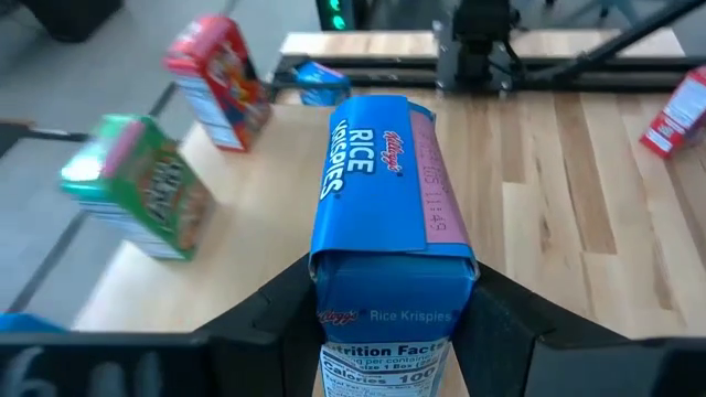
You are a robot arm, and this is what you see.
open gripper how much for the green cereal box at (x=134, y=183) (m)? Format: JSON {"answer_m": 0.079}
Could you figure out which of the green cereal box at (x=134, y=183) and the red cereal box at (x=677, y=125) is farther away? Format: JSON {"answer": "red cereal box"}
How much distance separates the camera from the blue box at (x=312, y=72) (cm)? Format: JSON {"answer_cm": 52.3}
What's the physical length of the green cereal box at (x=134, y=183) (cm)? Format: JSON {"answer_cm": 12.5}
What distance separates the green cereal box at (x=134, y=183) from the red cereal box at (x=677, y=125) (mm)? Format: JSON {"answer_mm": 640}
